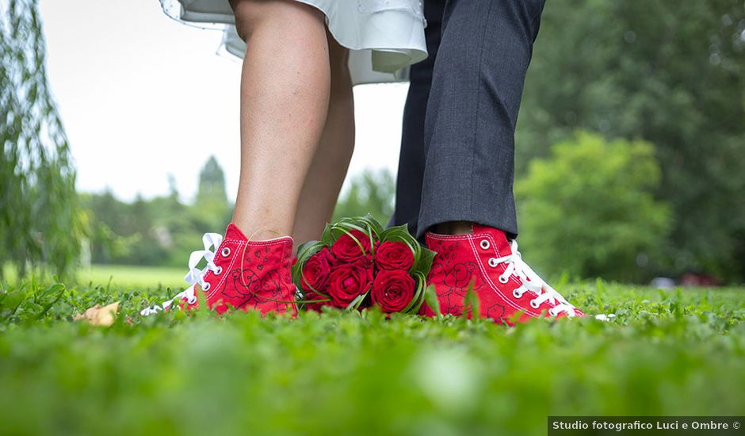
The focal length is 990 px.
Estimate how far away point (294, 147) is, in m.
1.491
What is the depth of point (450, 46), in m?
1.578
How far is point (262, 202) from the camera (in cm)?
146.3
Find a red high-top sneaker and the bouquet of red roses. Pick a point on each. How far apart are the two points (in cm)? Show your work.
Red high-top sneaker: pixel (490, 278), depth ≈ 148.6 cm
Bouquet of red roses: pixel (362, 267), depth ≈ 153.5 cm
Offset in the image plane ≈ 19.5 cm
Depth offset = 153.5 - 148.6 = 4.9 cm
Total distance = sqrt(offset in the image plane^2 + depth offset^2) = sqrt(19.5^2 + 4.9^2) = 20.1 cm
